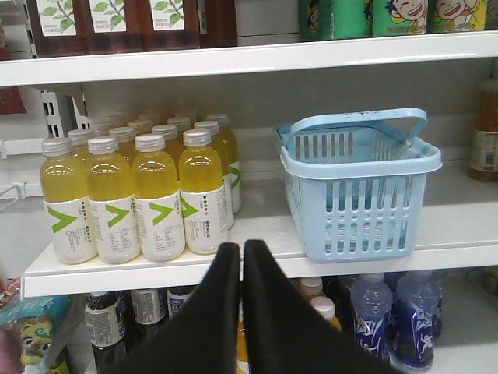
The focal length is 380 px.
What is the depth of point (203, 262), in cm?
56.9
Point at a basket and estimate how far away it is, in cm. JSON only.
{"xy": [358, 211], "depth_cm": 50.2}
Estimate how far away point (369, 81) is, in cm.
83.3
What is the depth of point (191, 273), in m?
0.564
